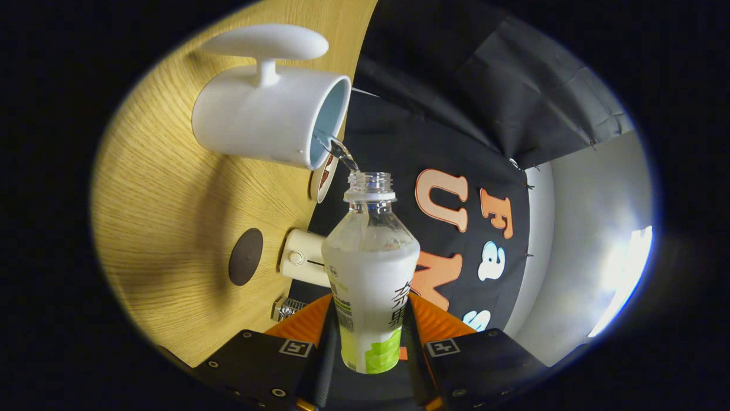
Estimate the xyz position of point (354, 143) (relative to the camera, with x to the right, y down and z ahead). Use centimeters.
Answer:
(-4.4, -29.7, 77.0)

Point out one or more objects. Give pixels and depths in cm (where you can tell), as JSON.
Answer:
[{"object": "dark round coaster", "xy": [245, 256], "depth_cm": 19.8}, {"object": "white cup", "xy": [271, 120]}, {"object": "wooden table", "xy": [160, 194]}, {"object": "thin clear stream", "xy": [340, 151]}, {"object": "round disc", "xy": [323, 177]}, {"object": "clear plastic bottle", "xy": [370, 271]}]

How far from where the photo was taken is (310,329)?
0.08 meters

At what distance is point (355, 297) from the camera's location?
0.305ft

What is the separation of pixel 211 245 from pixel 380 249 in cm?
14.4

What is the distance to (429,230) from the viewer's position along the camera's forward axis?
2.367 ft

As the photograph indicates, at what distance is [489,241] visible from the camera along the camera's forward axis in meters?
0.81

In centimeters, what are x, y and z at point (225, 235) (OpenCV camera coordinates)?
(-13.3, 3.0, 14.7)

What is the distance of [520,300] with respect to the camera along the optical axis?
0.84 meters

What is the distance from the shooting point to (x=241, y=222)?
176mm

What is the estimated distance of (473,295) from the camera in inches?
27.83

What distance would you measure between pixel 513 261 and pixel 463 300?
49.0cm

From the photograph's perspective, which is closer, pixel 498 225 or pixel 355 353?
pixel 355 353

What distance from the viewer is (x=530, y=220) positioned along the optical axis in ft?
3.40

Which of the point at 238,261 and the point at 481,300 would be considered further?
the point at 481,300

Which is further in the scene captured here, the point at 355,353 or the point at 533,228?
the point at 533,228

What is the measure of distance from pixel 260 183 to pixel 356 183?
0.503ft

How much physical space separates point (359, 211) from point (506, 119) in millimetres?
1128
